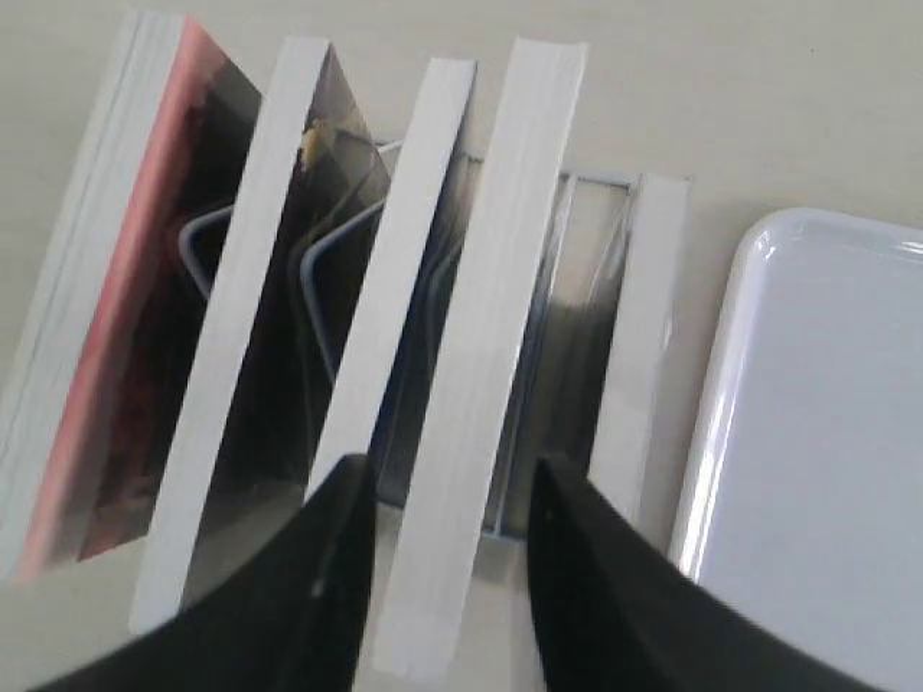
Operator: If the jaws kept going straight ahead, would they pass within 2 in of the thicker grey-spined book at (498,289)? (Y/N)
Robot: Y
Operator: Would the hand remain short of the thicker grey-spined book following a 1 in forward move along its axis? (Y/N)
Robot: Y
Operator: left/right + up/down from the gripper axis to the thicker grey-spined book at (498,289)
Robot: 0.4 in to the right; 0.8 in up
